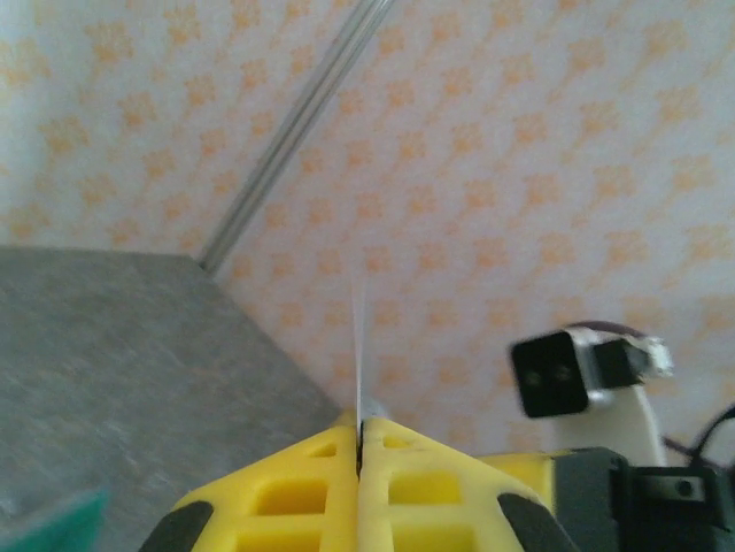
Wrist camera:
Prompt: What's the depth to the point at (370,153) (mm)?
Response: About 780 mm.

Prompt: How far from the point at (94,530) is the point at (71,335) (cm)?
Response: About 30.3 cm.

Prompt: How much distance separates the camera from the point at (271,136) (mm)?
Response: About 817 mm.

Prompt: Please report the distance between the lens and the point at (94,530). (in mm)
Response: About 273 mm.

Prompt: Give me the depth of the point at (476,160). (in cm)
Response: About 71.1 cm.

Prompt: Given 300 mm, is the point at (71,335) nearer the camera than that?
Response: No.

